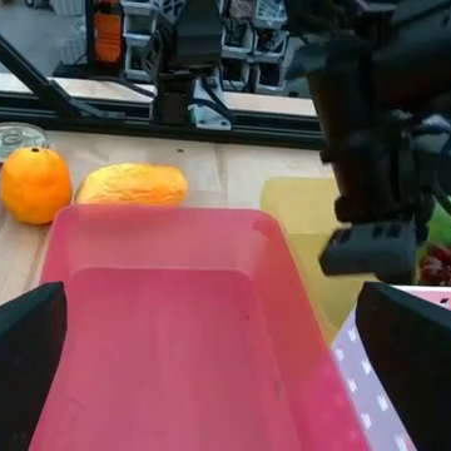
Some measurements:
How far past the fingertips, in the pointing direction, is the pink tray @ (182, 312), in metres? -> 0.211
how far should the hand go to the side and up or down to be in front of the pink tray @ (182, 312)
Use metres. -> left by 0.002, down by 0.140
